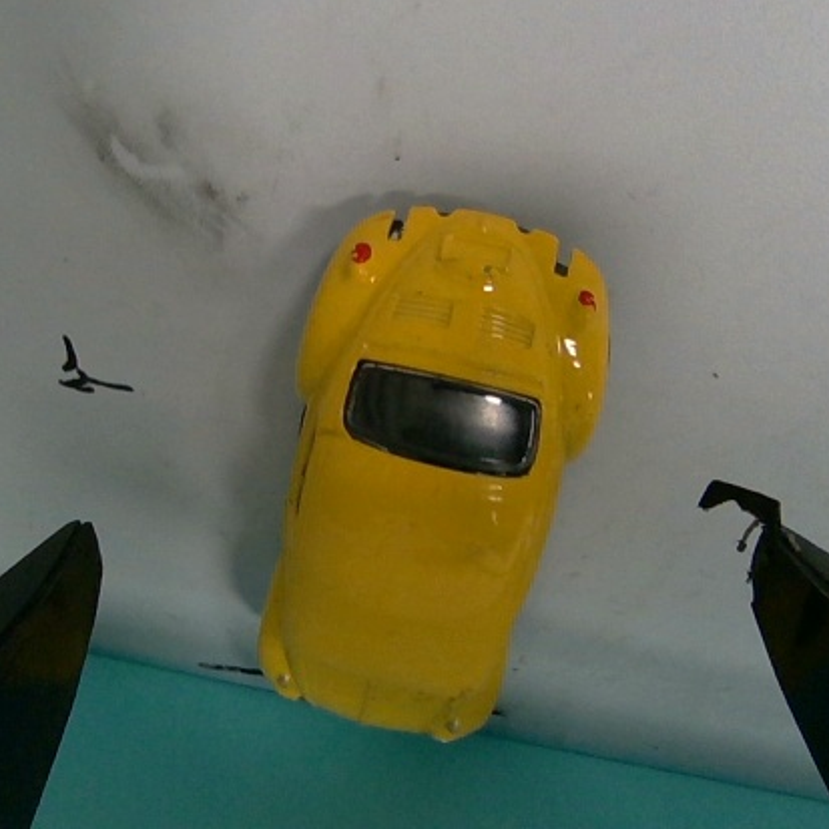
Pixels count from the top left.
the yellow beetle toy at (x=438, y=470) distance along gripper axis: 0.008 m
the teal strip at (x=300, y=779) distance along gripper axis: 0.024 m
Camera frame vertical offset sign from the gripper axis for the teal strip at (x=300, y=779): down
pre-approach TCP alignment for the yellow beetle toy at (x=438, y=470): right: 0.005 m; up: 0.003 m
the teal strip at (x=300, y=779) L-R distance from jaws: left: 0.017 m
